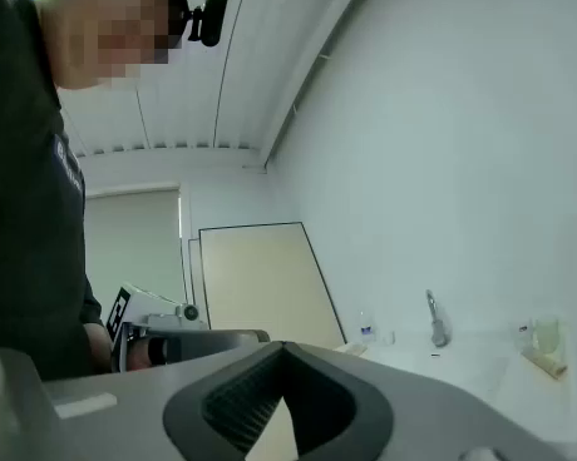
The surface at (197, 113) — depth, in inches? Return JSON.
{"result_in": 62.0}

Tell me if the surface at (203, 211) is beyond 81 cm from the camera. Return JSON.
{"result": true}

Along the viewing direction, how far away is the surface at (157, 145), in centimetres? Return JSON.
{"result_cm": 175.6}

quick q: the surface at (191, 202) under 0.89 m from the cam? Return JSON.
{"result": false}

